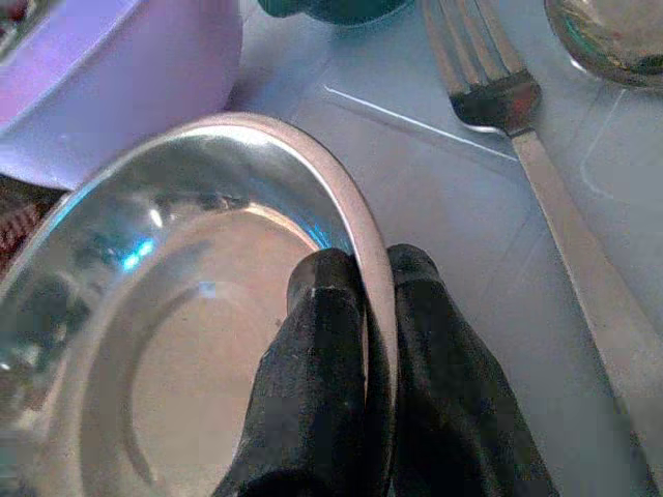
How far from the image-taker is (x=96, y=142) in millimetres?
145

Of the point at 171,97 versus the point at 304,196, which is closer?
the point at 304,196

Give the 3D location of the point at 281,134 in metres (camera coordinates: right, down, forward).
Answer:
(-0.013, -0.029, 0.111)

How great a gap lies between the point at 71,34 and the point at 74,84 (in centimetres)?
11.6

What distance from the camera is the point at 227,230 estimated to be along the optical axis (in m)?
0.149

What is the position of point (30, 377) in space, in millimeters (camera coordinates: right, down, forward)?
(-109, 49, 153)

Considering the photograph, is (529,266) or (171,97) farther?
(171,97)

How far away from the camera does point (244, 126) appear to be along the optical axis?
0.118 meters

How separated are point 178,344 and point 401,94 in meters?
0.114

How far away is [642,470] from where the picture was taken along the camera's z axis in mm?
74

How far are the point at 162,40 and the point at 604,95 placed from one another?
5.24 inches

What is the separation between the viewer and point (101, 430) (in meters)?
0.142

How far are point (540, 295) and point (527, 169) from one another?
32 mm

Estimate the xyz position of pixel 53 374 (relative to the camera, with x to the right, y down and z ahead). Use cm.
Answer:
(-10.1, 4.8, 15.3)

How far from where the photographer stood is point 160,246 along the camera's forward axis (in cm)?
16.0

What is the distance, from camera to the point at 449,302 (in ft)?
0.236

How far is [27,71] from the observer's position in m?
0.207

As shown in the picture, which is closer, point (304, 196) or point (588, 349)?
point (588, 349)

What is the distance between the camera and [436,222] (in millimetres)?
117

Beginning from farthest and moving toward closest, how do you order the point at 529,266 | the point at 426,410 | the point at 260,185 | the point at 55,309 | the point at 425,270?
the point at 55,309
the point at 260,185
the point at 529,266
the point at 425,270
the point at 426,410

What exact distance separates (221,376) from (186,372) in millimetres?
15

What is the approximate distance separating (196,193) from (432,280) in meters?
0.101

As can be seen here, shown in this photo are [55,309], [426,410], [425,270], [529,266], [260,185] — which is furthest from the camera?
[55,309]
